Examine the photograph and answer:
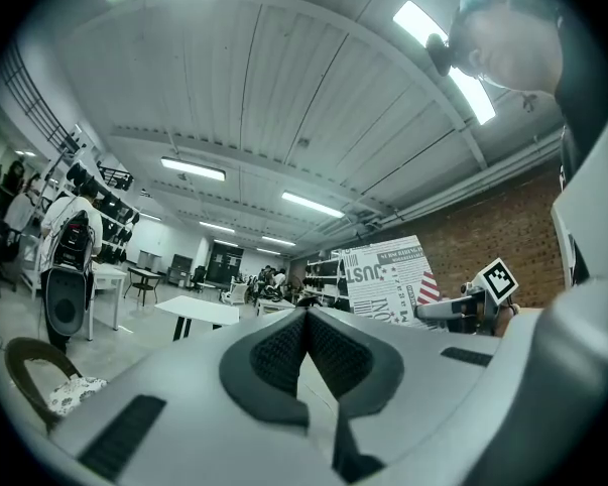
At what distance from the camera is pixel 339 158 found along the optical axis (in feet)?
5.936

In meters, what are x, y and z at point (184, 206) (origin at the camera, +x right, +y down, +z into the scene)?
(-3.318, -0.988, 3.473)

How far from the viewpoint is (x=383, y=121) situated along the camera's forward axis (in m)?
1.187

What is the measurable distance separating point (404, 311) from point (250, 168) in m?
2.534

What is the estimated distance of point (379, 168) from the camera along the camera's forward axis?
1.842 m

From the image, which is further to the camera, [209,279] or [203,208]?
[209,279]

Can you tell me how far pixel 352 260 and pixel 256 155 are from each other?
2117mm

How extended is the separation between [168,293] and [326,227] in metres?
4.310

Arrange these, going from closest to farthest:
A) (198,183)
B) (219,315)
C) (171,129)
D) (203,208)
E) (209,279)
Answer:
(219,315) → (171,129) → (198,183) → (203,208) → (209,279)

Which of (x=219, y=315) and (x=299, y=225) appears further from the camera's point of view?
(x=299, y=225)

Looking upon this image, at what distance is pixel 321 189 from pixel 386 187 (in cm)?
106.2

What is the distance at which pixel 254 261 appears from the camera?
15.323 feet

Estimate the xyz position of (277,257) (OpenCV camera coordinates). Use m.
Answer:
(-0.847, 0.479, 4.892)

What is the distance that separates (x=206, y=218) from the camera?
3904mm

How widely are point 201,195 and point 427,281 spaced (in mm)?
3964

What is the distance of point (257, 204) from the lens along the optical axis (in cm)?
328.4

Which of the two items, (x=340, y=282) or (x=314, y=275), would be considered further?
(x=314, y=275)

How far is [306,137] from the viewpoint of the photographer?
1556 millimetres

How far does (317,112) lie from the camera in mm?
1231

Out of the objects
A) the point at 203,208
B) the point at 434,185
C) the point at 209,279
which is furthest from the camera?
the point at 209,279

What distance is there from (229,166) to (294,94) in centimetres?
155.6

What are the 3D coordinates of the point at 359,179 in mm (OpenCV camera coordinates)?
(849, -949, 2141)

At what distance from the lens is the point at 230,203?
325.1cm
